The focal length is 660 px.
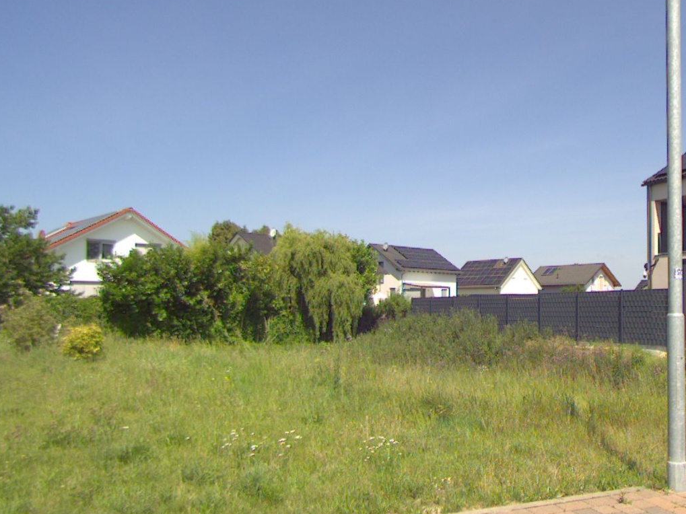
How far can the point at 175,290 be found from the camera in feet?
123

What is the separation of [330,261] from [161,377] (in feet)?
97.2

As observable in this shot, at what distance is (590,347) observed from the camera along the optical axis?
22.4 m

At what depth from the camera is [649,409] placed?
665cm

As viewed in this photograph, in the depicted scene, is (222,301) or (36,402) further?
(222,301)

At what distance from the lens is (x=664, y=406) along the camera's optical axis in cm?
472

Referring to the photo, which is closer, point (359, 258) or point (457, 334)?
point (457, 334)

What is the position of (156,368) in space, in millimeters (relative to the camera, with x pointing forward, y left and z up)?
(11388, 2940, -1750)

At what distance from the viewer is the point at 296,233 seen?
41757 millimetres

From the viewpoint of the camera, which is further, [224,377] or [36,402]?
[224,377]

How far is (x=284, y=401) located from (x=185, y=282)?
30869 mm

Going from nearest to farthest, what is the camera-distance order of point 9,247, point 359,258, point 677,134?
point 677,134, point 9,247, point 359,258

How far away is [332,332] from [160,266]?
995 centimetres

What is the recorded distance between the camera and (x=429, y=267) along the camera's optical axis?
75495 millimetres

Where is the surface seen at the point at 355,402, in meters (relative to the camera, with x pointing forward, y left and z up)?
(7.95, -0.16, -1.68)

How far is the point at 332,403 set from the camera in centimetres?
837

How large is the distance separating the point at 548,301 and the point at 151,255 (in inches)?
820

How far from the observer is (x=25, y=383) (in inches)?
420

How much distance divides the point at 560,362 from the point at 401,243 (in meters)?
55.5

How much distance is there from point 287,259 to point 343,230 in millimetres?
5097

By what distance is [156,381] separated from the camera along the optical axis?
10269mm

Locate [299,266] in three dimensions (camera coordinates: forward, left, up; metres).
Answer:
(40.32, 2.41, -0.58)

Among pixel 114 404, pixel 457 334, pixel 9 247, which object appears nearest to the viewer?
pixel 114 404
